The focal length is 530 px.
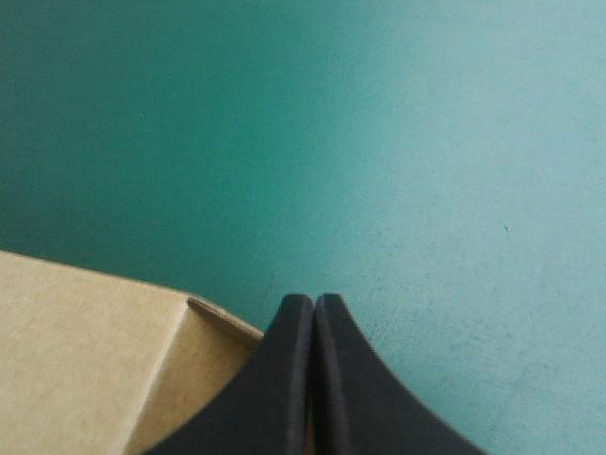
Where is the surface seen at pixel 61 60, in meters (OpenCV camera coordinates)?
(-0.224, -0.155, 0.489)

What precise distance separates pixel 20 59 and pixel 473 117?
41.7 cm

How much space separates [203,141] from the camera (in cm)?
43.1

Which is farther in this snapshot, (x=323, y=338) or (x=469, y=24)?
(x=469, y=24)

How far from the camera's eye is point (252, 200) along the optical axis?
40.4 centimetres

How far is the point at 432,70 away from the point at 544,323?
0.21 meters

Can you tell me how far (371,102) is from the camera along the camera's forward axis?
0.42 meters

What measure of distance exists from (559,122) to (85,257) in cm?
36.7

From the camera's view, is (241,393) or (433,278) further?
(433,278)

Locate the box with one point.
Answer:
(62, 358)

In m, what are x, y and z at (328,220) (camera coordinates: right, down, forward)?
(0.019, -0.005, 0.387)

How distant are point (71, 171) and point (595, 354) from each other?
41.0cm

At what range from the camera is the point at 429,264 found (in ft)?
1.18

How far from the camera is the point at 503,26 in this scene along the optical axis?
0.41m

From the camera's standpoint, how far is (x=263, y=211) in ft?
1.31

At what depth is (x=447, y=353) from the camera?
0.34 meters

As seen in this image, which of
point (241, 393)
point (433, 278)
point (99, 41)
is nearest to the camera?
point (241, 393)

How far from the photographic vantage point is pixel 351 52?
43.5 centimetres
